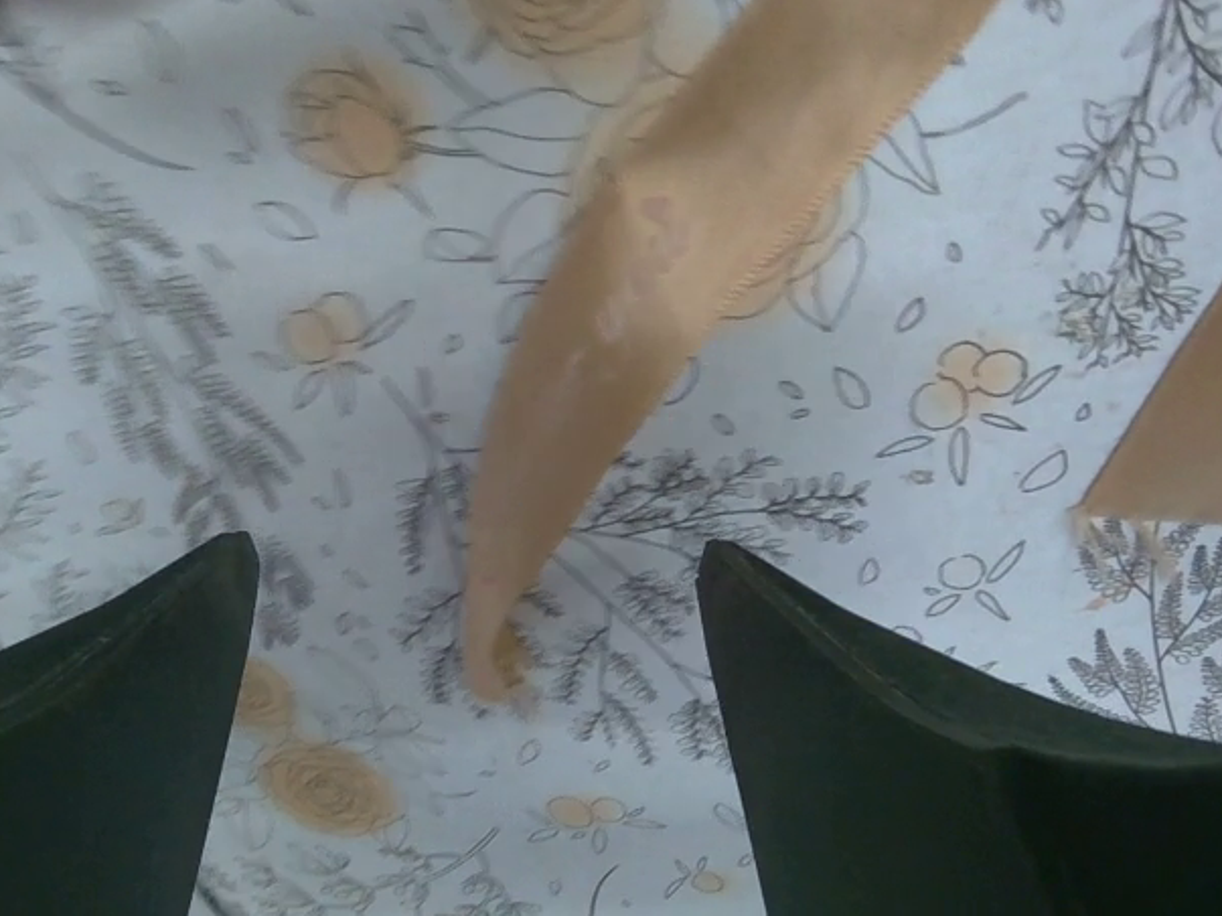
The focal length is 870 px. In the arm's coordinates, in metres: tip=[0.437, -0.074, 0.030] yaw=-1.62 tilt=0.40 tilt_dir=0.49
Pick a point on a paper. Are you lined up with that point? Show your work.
Paper: pixel (88, 266)
Spot straight below the gripper: (502, 493)
Offset right in the image ~ -0.076 m
Offset up in the image ~ 0.039 m
Image right, in the arm's axes = (cos(yaw), sin(yaw)) = (cos(-1.62), sin(-1.62)) = (-0.049, -0.999)
Image up, in the arm's axes = (-sin(yaw), cos(yaw)) = (0.999, -0.049)
Move = offset right * image right + offset up * image up = -0.076 * (-0.049, -0.999) + 0.039 * (0.999, -0.049) = (0.043, 0.074) m
Target = tip + move = (0.437, -0.074) + (0.043, 0.074) = (0.480, 0.000) m
Length of the move = sqrt(0.043**2 + 0.074**2) = 0.086 m
Lined up (within 0.02 m)? 0.086 >= 0.02, so no
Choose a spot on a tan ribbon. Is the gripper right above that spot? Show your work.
Tan ribbon: pixel (864, 15)
Spot straight below the gripper: (502, 493)
Offset right in the image ~ 0.047 m
Offset up in the image ~ 0.082 m
Image right, in the arm's axes = (cos(yaw), sin(yaw)) = (cos(-1.62), sin(-1.62)) = (-0.049, -0.999)
Image up, in the arm's axes = (-sin(yaw), cos(yaw)) = (0.999, -0.049)
Move = offset right * image right + offset up * image up = 0.047 * (-0.049, -0.999) + 0.082 * (0.999, -0.049) = (0.080, -0.051) m
Target = tip + move = (0.437, -0.074) + (0.080, -0.051) = (0.517, -0.125) m
Length of the move = sqrt(0.080**2 + (-0.051)**2) = 0.095 m
Lined up (within 0.02 m)? 0.095 >= 0.02, so no
